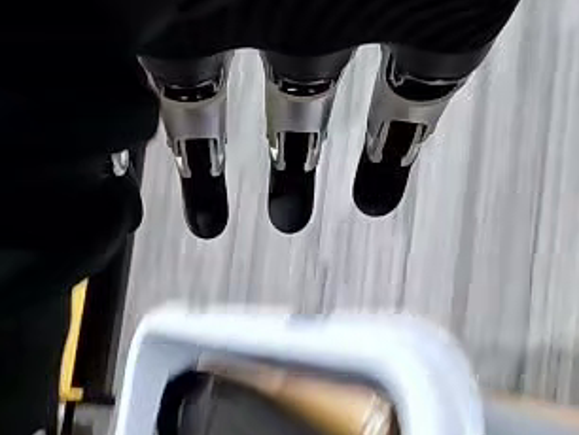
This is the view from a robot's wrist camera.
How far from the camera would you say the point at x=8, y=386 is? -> about 2.6 inches
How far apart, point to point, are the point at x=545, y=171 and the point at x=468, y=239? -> about 4.9 inches
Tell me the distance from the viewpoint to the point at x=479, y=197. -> about 32.7 inches
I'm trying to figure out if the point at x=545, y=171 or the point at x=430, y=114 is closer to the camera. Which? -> the point at x=430, y=114
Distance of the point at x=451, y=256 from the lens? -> about 33.0 inches
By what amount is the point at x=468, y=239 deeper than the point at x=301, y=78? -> about 27.0 inches
